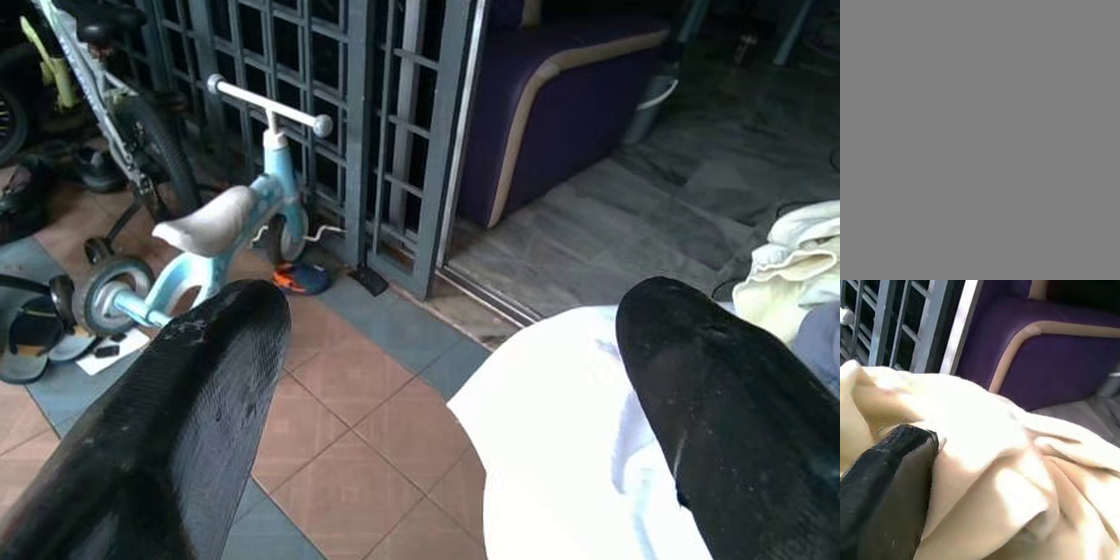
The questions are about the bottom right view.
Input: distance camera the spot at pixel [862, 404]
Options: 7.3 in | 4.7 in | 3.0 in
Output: 4.7 in
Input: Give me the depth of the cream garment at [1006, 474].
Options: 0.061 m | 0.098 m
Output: 0.098 m
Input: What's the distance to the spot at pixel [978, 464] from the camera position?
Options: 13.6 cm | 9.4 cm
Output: 9.4 cm
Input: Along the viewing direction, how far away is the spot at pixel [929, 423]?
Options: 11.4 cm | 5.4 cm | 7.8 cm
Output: 11.4 cm
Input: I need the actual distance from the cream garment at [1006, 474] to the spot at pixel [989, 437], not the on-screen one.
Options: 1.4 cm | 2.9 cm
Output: 1.4 cm
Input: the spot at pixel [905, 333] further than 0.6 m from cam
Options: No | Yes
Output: Yes
